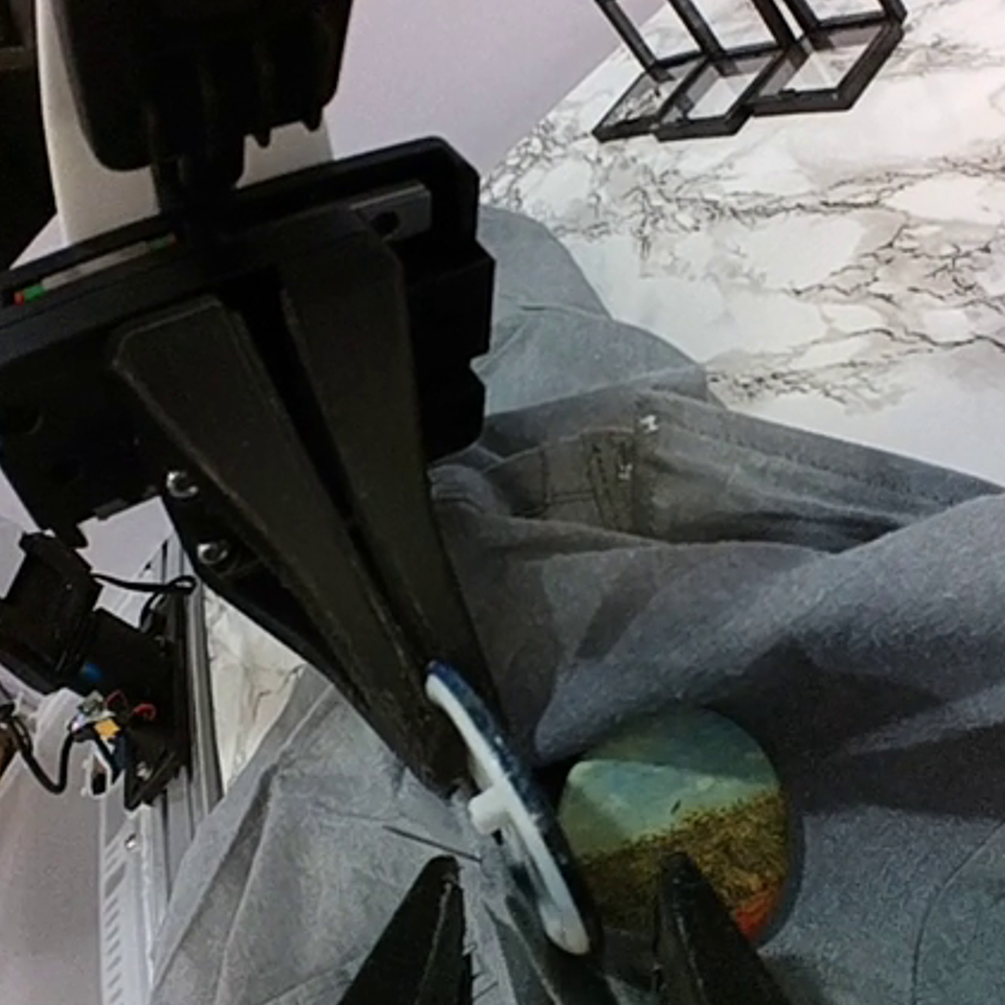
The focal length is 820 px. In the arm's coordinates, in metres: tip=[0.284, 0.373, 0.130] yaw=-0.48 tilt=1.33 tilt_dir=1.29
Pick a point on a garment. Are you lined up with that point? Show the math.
Garment: pixel (965, 664)
Going straight down, the gripper lands at: (557, 889)
Offset right in the image ≈ 0.052 m
Offset up in the image ≈ 0.026 m
Image right, in the arm's axes = (cos(yaw), sin(yaw)) = (cos(-0.48), sin(-0.48)) = (0.887, -0.462)
Image up, in the arm's axes = (-sin(yaw), cos(yaw)) = (0.462, 0.887)
Move = offset right × image right + offset up × image up = 0.052 × (0.887, -0.462) + 0.026 × (0.462, 0.887) = (0.058, -0.001) m
Target = tip + move = (0.284, 0.373) + (0.058, -0.001) = (0.342, 0.372) m
Length of the move = √(0.058² + (-0.001)²) = 0.058 m
Lined up (within 0.02 m)? 0.058 ≥ 0.02, so no
